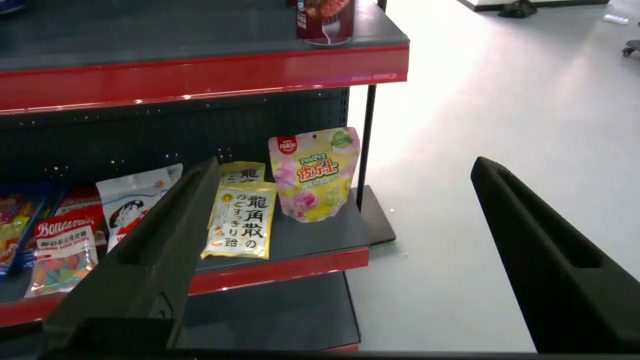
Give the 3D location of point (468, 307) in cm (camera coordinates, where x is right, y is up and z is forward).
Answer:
(51.2, -43.4, 111.5)

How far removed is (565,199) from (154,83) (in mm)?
1770

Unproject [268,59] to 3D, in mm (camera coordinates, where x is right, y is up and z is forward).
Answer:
(-53, 129, 352)

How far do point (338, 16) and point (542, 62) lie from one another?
9.039 ft

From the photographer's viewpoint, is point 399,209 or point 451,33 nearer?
point 399,209

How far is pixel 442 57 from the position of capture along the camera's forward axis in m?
2.430

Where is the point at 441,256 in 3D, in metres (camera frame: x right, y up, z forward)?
(0.472, -0.293, 1.254)

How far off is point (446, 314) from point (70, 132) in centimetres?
118.0

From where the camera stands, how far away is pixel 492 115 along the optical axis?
6.416 ft

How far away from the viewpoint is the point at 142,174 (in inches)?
28.31

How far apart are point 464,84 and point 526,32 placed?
1.203 meters

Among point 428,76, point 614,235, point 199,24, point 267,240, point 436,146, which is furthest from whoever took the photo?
point 428,76

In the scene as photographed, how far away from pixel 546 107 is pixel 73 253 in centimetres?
242.2

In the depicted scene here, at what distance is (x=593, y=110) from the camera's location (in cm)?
202.9

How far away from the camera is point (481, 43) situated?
2.636 meters

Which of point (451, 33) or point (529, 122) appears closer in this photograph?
point (529, 122)

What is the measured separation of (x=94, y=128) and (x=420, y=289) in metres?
1.081

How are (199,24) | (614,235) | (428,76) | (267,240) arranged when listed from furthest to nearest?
1. (428,76)
2. (614,235)
3. (267,240)
4. (199,24)

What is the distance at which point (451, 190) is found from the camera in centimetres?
151.1

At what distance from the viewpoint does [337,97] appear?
79.1 centimetres

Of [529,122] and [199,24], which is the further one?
[529,122]

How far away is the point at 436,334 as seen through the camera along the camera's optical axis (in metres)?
1.053

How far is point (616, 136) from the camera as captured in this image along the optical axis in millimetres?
1853
